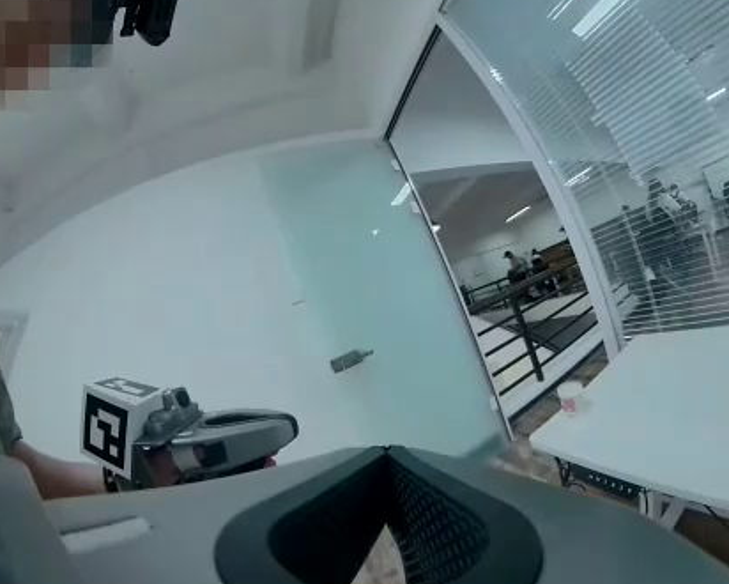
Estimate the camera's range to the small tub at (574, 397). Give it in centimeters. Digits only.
43.1

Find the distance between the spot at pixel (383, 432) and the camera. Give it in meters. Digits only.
1.321

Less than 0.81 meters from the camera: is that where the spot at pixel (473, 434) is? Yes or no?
No

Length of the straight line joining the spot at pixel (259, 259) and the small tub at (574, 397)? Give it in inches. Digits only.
57.3

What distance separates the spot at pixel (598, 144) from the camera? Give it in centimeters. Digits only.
60.3

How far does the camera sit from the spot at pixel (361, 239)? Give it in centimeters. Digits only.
155.6

